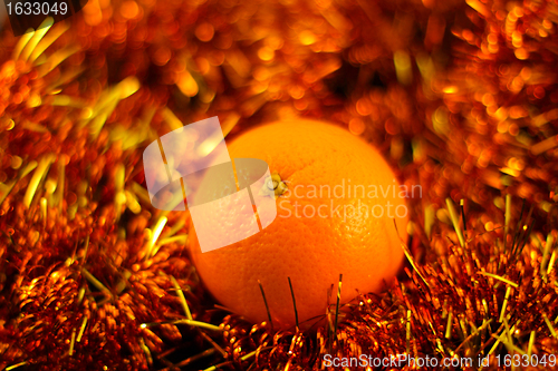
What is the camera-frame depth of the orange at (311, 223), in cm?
37.4
